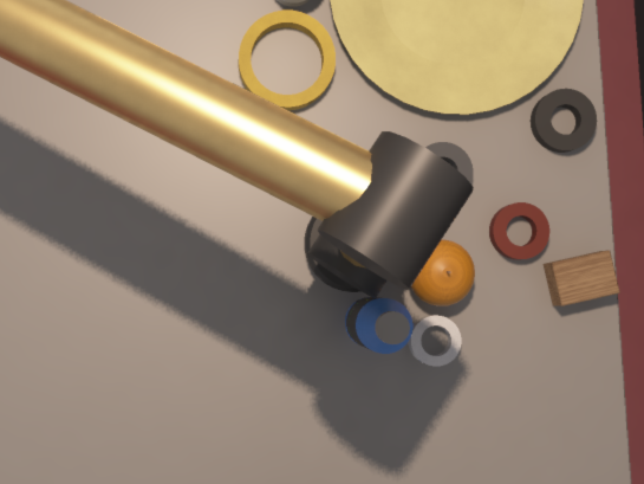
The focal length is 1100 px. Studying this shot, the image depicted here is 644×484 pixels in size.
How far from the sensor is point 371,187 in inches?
29.65

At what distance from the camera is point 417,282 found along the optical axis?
1.117 metres

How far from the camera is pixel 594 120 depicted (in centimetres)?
117.1

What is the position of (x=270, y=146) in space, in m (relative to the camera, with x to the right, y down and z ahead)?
(-0.036, -0.066, 0.760)

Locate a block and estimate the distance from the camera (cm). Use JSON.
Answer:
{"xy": [581, 278], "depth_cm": 114.7}

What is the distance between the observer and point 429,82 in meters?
1.164

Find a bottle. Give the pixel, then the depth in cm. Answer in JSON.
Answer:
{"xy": [378, 324], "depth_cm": 99.6}

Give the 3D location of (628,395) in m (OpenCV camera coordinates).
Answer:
(0.532, 0.268, 1.946)

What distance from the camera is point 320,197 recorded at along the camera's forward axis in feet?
2.499

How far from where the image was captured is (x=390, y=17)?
1.172m

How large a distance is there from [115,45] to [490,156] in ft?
1.721

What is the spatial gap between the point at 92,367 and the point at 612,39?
122.5 cm

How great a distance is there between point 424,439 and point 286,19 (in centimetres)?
46.2

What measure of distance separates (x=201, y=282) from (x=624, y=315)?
1.040 meters

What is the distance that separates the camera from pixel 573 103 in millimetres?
1170

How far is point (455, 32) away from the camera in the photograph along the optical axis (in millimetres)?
1177
